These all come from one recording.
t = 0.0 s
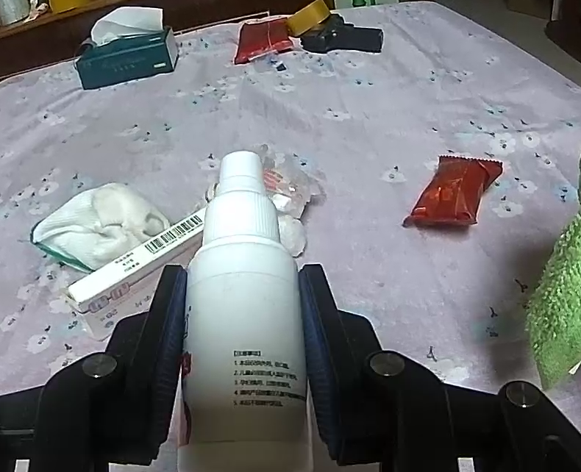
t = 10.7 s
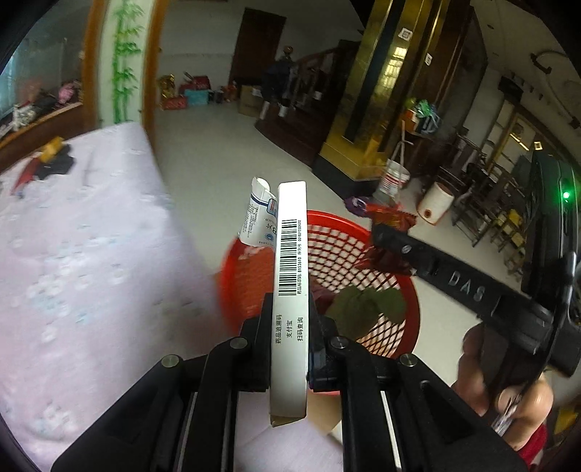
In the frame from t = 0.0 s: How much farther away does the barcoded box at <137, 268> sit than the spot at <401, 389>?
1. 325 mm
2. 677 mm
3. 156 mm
3
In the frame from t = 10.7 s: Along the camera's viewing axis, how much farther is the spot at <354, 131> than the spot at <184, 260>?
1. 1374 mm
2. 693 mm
1
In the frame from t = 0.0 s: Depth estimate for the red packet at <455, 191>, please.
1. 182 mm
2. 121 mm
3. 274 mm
3
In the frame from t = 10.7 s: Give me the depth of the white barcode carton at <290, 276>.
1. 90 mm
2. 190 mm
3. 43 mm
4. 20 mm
1
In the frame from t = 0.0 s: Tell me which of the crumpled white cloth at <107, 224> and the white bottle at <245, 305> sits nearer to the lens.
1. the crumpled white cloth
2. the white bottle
2
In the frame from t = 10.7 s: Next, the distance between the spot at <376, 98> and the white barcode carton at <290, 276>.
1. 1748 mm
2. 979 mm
1
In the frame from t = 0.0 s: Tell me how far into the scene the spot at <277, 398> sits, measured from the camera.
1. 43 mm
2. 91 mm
2
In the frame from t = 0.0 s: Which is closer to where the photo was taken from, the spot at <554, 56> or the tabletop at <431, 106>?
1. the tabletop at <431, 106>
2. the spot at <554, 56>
1
